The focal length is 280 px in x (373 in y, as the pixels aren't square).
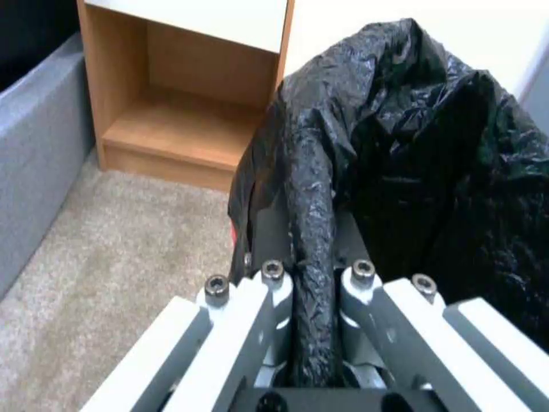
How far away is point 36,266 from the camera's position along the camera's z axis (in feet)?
1.505

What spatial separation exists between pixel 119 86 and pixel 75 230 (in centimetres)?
29.1

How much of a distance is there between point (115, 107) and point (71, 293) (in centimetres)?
36.1

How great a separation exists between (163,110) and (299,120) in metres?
0.730

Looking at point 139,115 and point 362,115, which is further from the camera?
point 139,115

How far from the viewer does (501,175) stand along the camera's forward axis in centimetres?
18.1

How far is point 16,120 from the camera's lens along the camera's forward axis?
0.415 metres

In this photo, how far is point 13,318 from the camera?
15.78 inches

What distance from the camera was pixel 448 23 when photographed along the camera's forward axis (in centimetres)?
82.2

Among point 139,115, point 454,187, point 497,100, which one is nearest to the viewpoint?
point 497,100

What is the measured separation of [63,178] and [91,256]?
0.484ft

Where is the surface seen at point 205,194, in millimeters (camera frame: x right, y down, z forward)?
(-169, -17, 674)

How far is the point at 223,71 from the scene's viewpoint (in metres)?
0.854

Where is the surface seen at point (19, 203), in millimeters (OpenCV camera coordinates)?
(-397, -1, 430)

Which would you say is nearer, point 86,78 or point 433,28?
point 86,78

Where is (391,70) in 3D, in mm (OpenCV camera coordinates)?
(66, -57, 158)

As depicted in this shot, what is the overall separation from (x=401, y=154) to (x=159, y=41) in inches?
32.68

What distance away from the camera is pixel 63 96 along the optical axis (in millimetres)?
524

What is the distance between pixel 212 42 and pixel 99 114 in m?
0.362

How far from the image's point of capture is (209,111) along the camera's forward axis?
2.670ft

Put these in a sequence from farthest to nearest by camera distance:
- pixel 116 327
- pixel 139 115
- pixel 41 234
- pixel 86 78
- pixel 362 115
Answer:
pixel 139 115 > pixel 86 78 > pixel 41 234 > pixel 116 327 > pixel 362 115

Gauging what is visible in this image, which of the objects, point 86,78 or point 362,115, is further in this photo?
point 86,78

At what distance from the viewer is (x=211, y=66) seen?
848 millimetres
